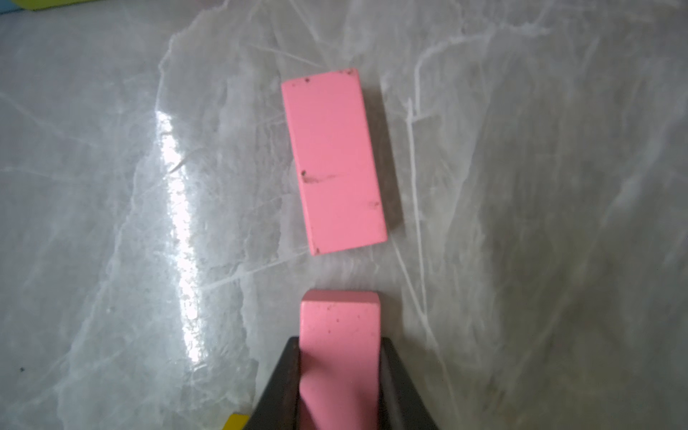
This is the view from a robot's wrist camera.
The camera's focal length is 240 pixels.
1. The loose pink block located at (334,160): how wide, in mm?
approx. 28 mm
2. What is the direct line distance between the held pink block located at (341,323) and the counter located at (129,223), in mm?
approx. 95 mm
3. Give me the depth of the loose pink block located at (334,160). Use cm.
approx. 8.7 cm
